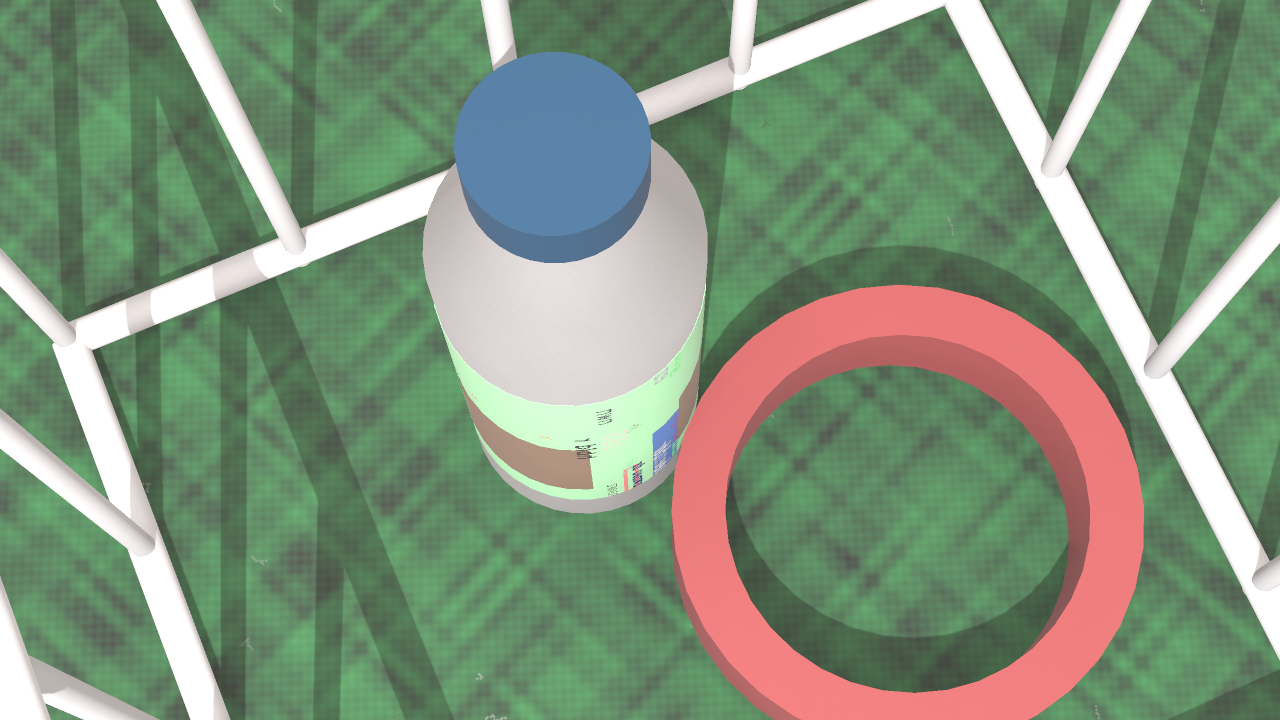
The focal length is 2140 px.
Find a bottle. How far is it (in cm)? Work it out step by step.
Pixel: (569, 283)
Endpoints: (427, 282), (705, 282)
Size in the image = 705 - 427 = 278 px
Real size ≈ 4.8 cm
Distance = focal length × real size / size in the image = 2140 × 4.8 / 278 = 36.9 cm
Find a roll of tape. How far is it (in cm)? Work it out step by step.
Pixel: (969, 357)
Endpoints: (672, 502), (1142, 502)
Size in the image = 1142 - 672 = 470 px
Real size ≈ 9.8 cm
Distance = focal length × real size / size in the image = 2140 × 9.8 / 470 = 44.6 cm
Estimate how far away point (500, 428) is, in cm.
41.5
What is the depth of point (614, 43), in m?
0.502
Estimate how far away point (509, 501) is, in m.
0.473
